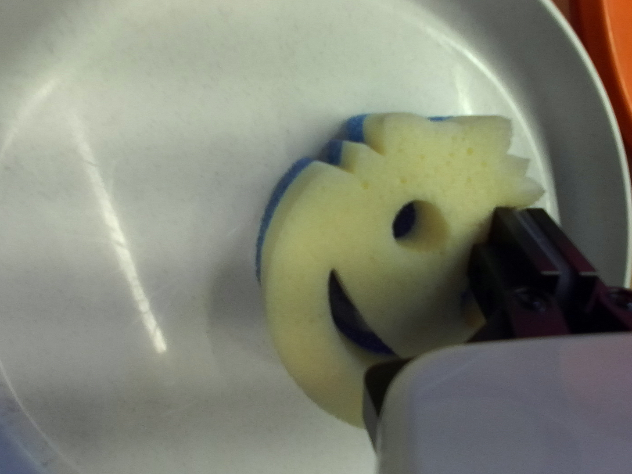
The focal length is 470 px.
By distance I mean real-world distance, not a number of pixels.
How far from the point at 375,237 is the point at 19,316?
12.3 centimetres

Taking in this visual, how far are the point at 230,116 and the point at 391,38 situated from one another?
0.062m

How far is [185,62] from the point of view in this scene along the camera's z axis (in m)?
0.155

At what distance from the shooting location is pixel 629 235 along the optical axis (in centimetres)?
17.5

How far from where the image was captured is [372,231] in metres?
0.140

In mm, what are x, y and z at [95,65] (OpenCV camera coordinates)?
(-69, -54, 150)

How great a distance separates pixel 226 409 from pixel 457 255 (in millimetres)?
108

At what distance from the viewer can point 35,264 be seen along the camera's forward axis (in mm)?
159

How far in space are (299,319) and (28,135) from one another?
0.337 feet

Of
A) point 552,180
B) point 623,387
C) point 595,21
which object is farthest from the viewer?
point 552,180

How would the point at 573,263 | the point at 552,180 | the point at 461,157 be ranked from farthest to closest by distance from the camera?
the point at 552,180, the point at 461,157, the point at 573,263

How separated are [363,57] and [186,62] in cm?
5.9

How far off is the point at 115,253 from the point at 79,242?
0.012m

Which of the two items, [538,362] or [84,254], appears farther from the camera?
[84,254]

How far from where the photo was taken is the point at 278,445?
0.191m

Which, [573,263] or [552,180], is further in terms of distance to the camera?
[552,180]

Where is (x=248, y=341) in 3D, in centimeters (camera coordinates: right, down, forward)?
(-2.6, 4.0, 17.9)

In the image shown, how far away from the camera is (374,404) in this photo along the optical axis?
94mm

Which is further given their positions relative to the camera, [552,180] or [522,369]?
[552,180]

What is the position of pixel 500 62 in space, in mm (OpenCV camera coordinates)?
(67, -64, 170)

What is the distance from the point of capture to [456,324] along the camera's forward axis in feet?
0.496

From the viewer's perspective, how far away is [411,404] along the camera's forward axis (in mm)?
70

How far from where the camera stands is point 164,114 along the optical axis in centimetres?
15.7
